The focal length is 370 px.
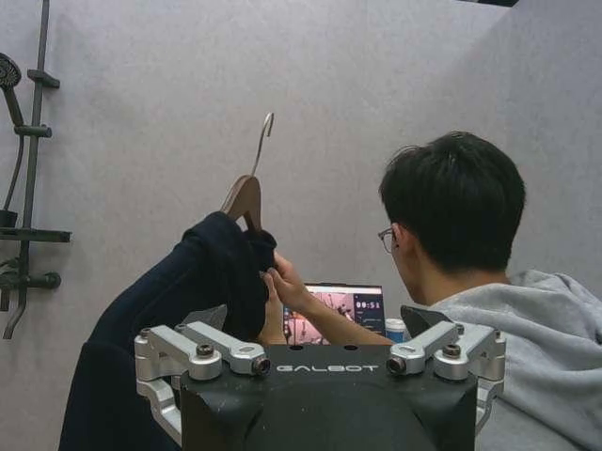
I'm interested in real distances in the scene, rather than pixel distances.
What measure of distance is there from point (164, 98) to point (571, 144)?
1.469 m

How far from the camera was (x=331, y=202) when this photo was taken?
57.71 inches

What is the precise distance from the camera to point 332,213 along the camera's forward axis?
1465 millimetres

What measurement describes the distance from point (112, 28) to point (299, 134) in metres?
0.820

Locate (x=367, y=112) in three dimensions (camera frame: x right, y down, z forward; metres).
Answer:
(0.284, -0.470, 1.493)

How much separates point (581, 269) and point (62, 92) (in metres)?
1.916

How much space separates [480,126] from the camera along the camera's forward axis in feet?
5.073

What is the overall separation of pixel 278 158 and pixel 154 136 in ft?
1.576

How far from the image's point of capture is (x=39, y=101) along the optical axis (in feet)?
4.263

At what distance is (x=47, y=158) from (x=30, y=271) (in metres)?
0.420

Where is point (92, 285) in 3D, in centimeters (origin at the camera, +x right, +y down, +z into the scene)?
(-76.1, 21.5, 135.3)

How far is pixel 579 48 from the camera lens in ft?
4.039

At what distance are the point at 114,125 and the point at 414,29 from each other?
1.272m

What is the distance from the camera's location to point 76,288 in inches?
52.97

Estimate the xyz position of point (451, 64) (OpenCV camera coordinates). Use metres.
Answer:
(0.648, -0.690, 1.541)

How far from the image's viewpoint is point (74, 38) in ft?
4.501

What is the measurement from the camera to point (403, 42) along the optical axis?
1.520 metres

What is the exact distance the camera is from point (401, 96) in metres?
1.512
